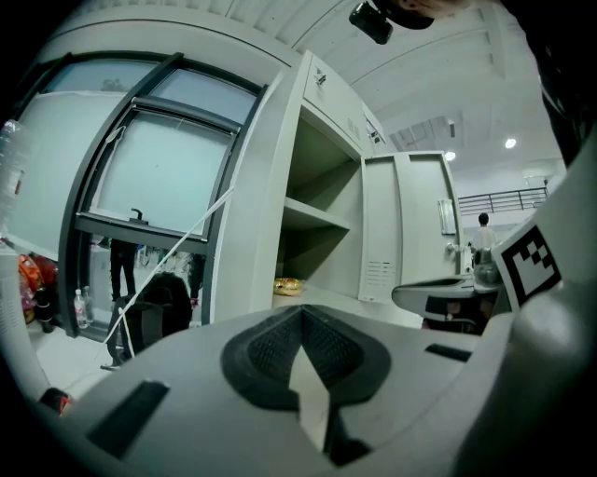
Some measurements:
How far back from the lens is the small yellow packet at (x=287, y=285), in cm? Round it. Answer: ~33 centimeters
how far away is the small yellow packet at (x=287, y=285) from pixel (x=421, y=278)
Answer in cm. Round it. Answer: ~32 centimeters
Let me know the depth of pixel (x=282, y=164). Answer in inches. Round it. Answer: ~8 inches
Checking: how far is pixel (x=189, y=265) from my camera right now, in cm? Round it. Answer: ~68 centimeters
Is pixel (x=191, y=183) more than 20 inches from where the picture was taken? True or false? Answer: true
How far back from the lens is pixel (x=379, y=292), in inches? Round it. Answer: ~12 inches
